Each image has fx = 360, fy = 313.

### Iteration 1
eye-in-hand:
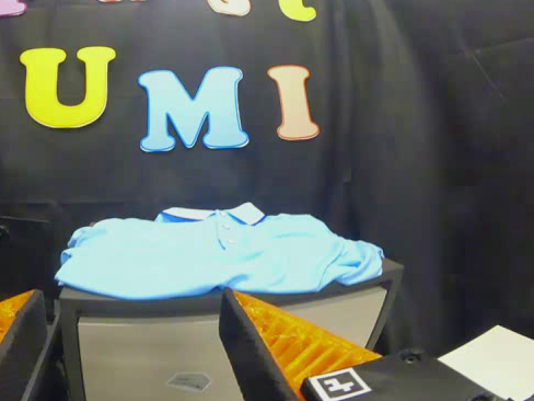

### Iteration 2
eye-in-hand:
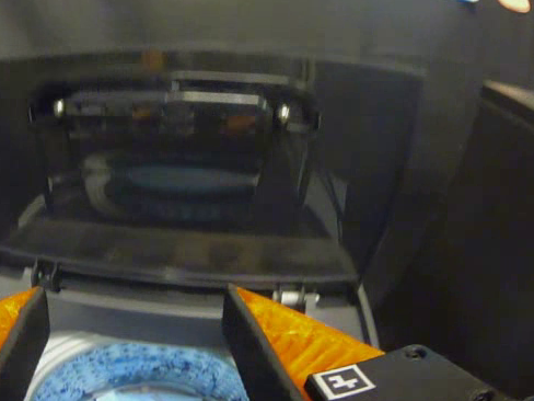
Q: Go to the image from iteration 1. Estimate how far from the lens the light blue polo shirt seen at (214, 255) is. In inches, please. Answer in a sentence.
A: Looking through the camera, the light blue polo shirt seen at (214, 255) is about 15.0 in away.

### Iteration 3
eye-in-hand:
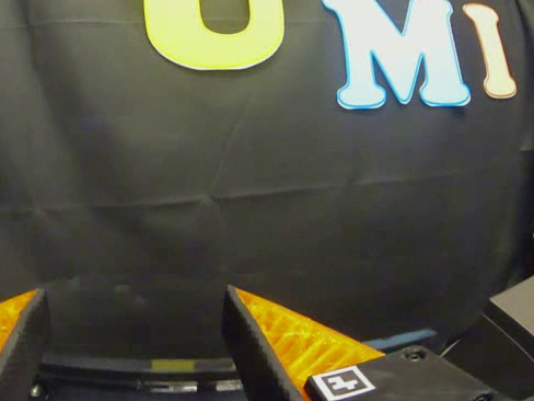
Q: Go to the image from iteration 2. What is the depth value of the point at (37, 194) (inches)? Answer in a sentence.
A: From the lens, the point at (37, 194) is about 10.5 in away.
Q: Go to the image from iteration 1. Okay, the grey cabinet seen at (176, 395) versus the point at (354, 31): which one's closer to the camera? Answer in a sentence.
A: From the camera's viewpoint, the closer of the grey cabinet seen at (176, 395) and the point at (354, 31) is the grey cabinet seen at (176, 395).
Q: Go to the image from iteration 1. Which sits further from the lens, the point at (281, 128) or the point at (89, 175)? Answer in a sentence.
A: Checking the point at (89, 175) against the point at (281, 128), the farther from the camera turns out to be the point at (281, 128).
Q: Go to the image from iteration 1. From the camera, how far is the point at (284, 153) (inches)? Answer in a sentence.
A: The camera depth at the point at (284, 153) is 47.7 in.
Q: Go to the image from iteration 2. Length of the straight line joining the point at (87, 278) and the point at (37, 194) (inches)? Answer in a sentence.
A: The real-world distance between the point at (87, 278) and the point at (37, 194) is approximately 4.4 in.
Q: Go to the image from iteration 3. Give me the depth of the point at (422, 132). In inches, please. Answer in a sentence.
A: From where the picture was taken, the point at (422, 132) is about 30.3 in away.
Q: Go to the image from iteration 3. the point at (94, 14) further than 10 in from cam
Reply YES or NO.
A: YES
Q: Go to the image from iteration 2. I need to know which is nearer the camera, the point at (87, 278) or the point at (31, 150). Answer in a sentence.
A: Checking the point at (87, 278) against the point at (31, 150), the one with less depth is the point at (31, 150).
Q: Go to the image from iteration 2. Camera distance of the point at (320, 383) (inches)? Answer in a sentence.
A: From the lens, the point at (320, 383) is about 3.3 in away.
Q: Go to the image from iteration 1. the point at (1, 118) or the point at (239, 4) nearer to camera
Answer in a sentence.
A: Of the point at (1, 118) and the point at (239, 4), the camera is closer to the point at (1, 118).
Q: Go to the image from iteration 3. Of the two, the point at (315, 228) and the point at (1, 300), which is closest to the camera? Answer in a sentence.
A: From the camera's viewpoint, the closer of the point at (315, 228) and the point at (1, 300) is the point at (1, 300).
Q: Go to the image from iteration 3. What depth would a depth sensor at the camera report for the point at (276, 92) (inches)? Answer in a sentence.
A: The distance from the camera to the point at (276, 92) is 26.9 in.
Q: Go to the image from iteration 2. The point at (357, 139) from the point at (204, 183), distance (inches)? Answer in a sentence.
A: The 3D distance between the point at (357, 139) and the point at (204, 183) comes to 4.8 in.
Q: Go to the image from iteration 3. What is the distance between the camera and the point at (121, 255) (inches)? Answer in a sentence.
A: The distance between the camera and the point at (121, 255) comes out to 25.5 in.
